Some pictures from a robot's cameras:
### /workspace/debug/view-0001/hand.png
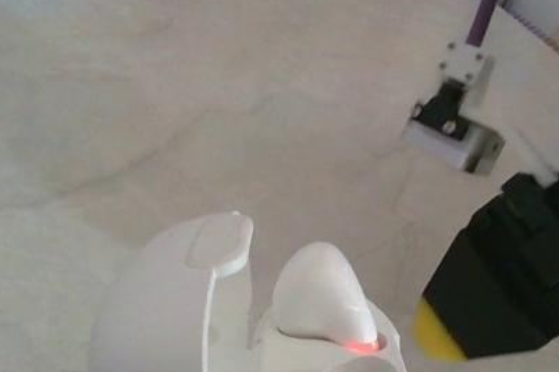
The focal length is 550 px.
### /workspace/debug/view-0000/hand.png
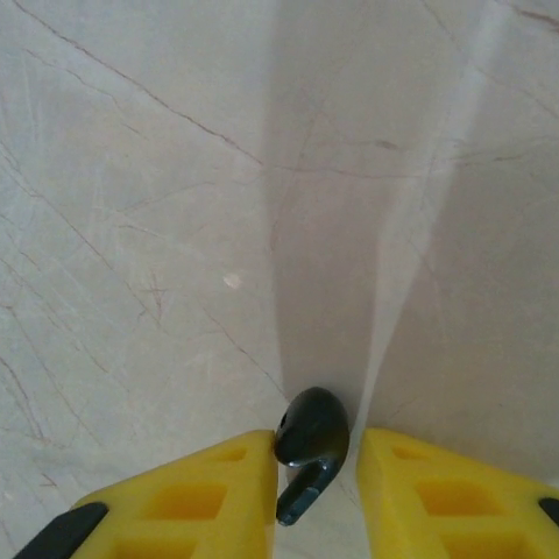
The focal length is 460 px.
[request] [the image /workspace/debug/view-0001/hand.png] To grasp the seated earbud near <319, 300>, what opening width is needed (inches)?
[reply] 0.5 inches.
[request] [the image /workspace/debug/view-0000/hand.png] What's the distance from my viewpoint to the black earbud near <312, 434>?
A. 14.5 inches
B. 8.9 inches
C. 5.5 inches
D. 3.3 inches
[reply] D
